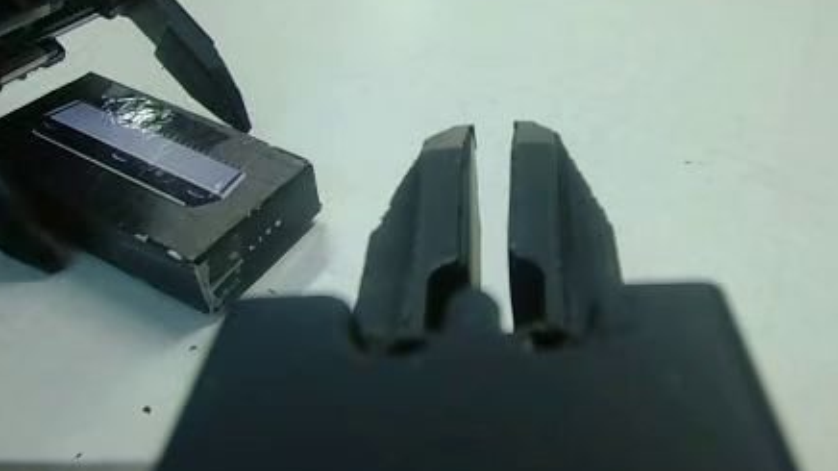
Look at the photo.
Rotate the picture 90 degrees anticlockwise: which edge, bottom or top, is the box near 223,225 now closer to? bottom
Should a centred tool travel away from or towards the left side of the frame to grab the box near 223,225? towards
